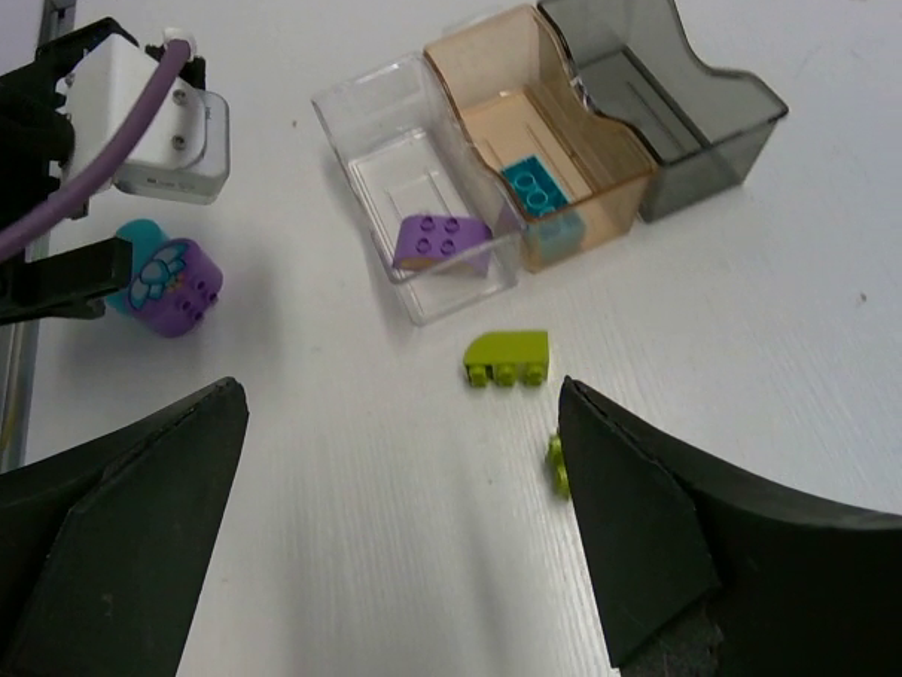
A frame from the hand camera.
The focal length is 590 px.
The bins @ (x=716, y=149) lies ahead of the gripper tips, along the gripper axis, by 20 cm.
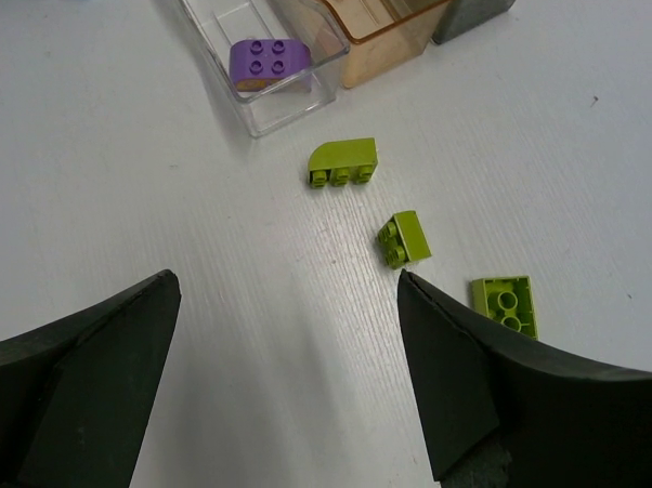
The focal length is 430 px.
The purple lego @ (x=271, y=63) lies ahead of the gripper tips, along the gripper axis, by 21 cm.
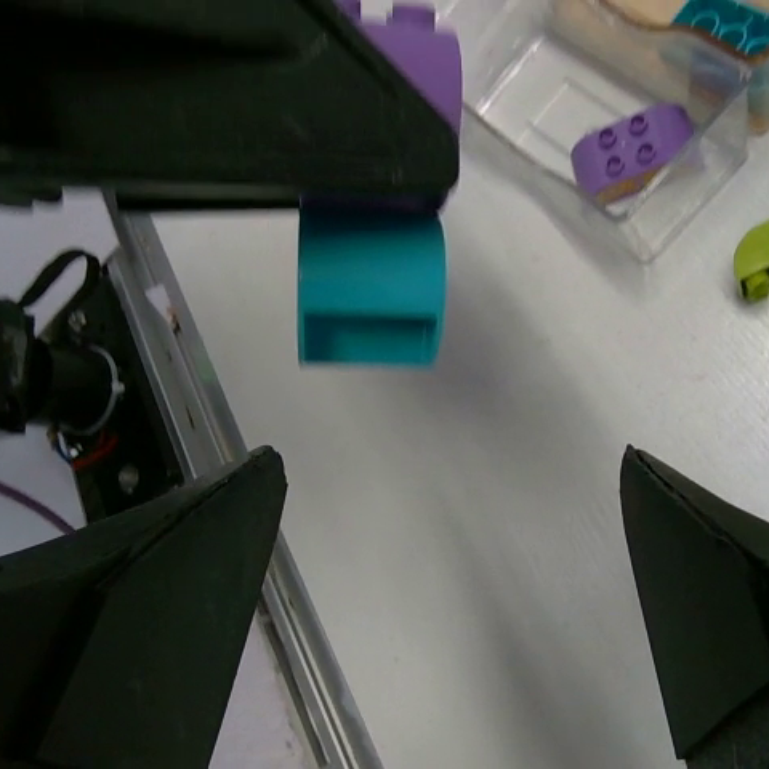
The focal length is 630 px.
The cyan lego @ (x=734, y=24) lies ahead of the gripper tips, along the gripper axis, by 24 cm.
